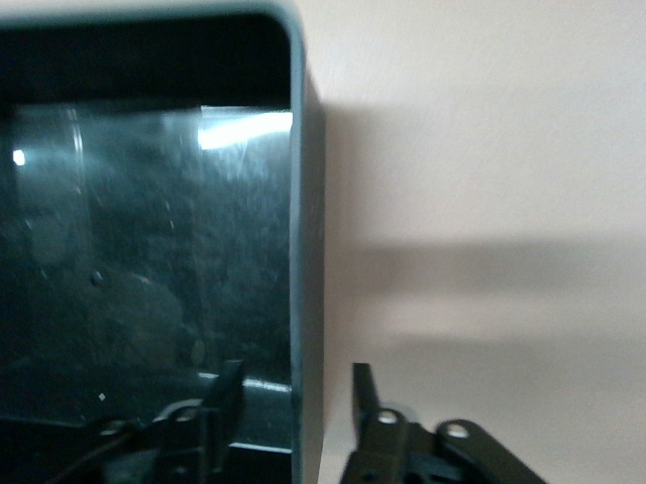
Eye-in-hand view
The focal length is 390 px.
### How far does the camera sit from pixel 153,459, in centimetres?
about 9.5 centimetres

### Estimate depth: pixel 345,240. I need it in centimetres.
about 23.1 centimetres

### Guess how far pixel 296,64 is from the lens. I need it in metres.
about 0.122 metres

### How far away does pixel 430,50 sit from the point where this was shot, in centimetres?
about 20.8 centimetres

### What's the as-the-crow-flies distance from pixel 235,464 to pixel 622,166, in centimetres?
about 28.2 centimetres

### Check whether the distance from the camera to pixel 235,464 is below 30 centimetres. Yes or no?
yes

